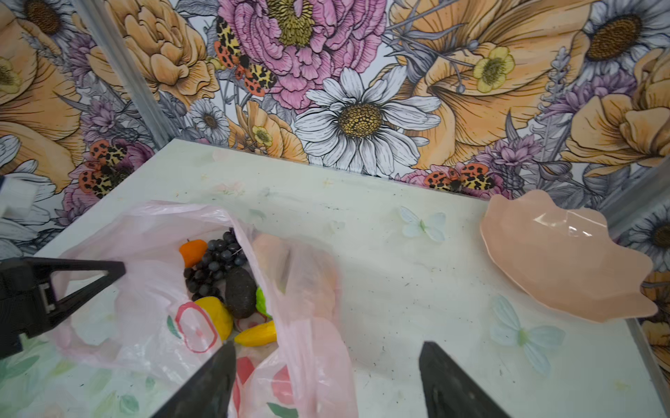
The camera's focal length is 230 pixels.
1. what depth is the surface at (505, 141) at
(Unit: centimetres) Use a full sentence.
From the viewpoint of this photo, the surface at (505, 141) is 47.9 cm away.
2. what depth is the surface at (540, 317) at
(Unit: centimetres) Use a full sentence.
From the viewpoint of this photo, the surface at (540, 317) is 39.6 cm away.
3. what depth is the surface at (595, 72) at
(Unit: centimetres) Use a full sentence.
From the viewpoint of this photo, the surface at (595, 72) is 36.9 cm away.
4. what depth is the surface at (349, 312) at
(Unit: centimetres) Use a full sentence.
From the viewpoint of this photo, the surface at (349, 312) is 40.6 cm away.
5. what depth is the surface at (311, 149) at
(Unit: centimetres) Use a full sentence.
From the viewpoint of this photo, the surface at (311, 149) is 64.9 cm away.
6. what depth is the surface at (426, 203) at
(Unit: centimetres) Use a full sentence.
From the viewpoint of this photo, the surface at (426, 203) is 55.5 cm away.
